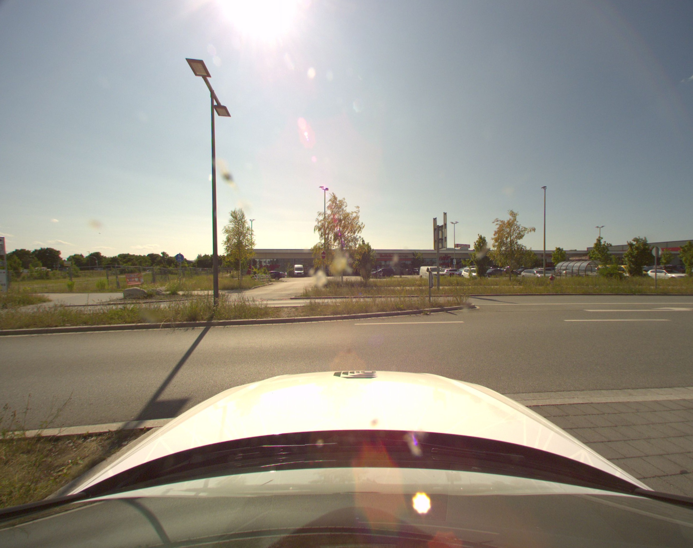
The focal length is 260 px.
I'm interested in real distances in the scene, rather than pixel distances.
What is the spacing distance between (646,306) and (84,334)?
59.7 feet

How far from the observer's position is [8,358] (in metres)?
4.82

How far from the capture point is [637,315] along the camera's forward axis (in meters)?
7.98

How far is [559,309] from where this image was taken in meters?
9.01

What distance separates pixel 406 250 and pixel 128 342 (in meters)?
64.7

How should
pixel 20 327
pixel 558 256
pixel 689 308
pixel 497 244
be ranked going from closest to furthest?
pixel 20 327
pixel 689 308
pixel 497 244
pixel 558 256

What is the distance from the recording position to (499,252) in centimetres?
2278

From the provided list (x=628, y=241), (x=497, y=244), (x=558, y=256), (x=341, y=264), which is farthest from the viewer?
(x=558, y=256)

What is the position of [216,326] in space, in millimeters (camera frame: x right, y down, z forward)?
(-3576, 1407, 6894)

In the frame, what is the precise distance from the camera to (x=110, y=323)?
6.99m

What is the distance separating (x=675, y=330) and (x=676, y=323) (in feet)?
4.17

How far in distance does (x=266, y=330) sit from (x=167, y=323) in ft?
9.49

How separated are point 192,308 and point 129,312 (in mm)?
1966

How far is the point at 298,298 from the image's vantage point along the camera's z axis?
13691mm

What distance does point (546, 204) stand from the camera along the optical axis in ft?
93.5

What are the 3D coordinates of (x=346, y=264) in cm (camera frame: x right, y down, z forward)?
(-42, -64, 2122)

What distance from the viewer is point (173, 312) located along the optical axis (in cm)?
782

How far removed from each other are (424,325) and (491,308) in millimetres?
4149

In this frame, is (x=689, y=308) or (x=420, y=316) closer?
(x=420, y=316)

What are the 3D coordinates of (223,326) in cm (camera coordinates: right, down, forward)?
(-340, 142, 688)

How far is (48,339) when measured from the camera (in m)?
5.94

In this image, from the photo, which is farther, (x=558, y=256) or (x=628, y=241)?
(x=558, y=256)
